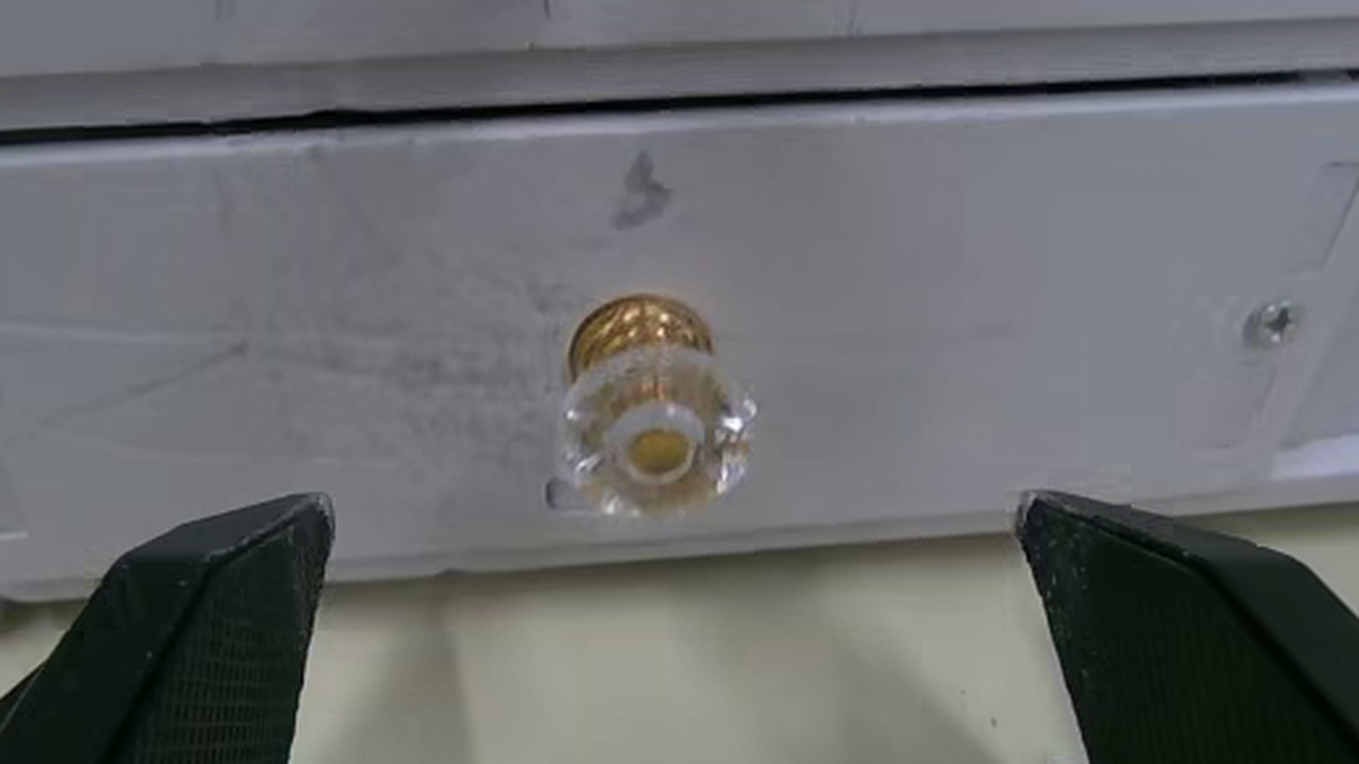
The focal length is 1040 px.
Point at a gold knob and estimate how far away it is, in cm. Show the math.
Location: (653, 440)
Endpoints: (658, 296), (658, 511)
Span in the image = 511 - 296 = 215 px
Physical span: about 2.0 cm
Distance = focal length * physical span / span in the image = 1040 * 2.0 / 215 = 9.7 cm
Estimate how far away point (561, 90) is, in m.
0.09
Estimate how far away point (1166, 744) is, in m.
0.08
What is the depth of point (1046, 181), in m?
0.10
